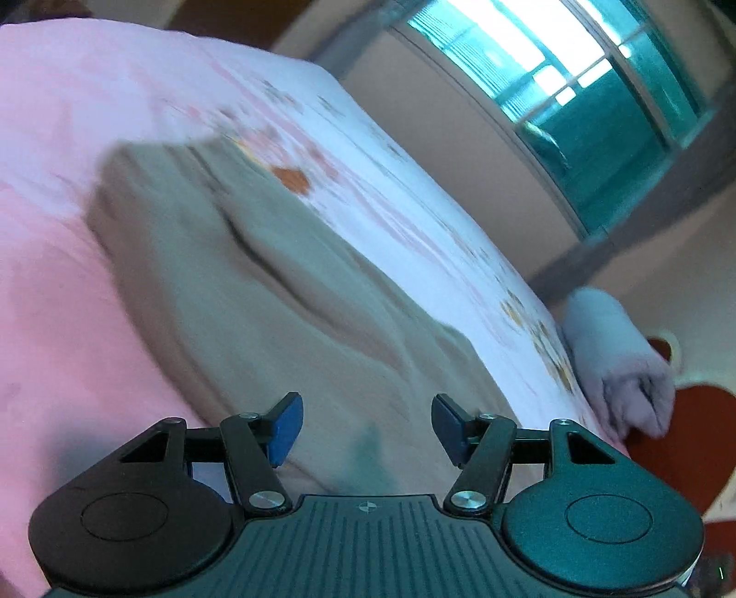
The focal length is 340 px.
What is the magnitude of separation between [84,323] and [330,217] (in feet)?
0.97

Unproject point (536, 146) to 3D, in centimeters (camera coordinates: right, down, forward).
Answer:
(91.6, -92.3, 152.1)

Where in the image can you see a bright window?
[574, 92]

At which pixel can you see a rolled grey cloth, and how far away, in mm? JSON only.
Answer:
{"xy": [617, 359], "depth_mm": 901}

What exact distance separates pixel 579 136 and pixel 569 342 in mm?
1172

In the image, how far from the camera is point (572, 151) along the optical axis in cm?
148.7

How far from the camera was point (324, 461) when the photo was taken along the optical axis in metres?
0.16

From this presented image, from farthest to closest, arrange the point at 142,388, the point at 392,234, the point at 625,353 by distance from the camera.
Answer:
the point at 625,353
the point at 392,234
the point at 142,388

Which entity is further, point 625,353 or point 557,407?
point 625,353

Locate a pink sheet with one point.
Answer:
(46,229)

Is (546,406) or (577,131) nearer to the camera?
(546,406)

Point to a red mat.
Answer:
(680, 436)

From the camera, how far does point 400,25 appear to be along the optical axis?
1.22 meters

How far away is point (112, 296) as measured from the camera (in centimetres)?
13.5

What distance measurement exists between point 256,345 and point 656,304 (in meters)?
2.17

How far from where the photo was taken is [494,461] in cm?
7.6

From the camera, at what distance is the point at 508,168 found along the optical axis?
1.53 metres

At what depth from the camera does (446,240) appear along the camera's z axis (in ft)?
2.23

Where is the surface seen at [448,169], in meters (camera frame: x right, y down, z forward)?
(0.411, -0.743, 1.576)

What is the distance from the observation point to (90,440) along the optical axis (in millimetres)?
96

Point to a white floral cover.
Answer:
(368, 161)

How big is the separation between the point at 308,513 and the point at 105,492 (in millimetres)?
45
